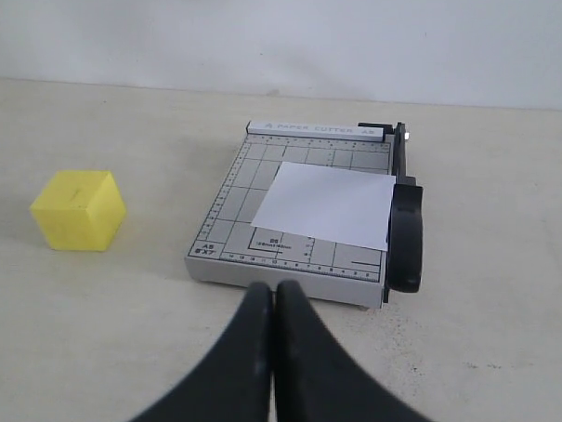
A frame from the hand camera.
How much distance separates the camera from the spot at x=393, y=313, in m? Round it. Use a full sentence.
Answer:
From the lens, the spot at x=393, y=313 is about 0.40 metres away.
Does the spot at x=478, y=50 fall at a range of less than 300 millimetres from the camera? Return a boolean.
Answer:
False
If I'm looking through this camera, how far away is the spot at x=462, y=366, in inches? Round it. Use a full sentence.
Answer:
Seen from the camera, the spot at x=462, y=366 lies at a depth of 14 inches.
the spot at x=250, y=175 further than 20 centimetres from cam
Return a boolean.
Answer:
True
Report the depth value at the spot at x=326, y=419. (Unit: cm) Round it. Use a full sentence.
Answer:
Seen from the camera, the spot at x=326, y=419 lies at a depth of 6 centimetres.
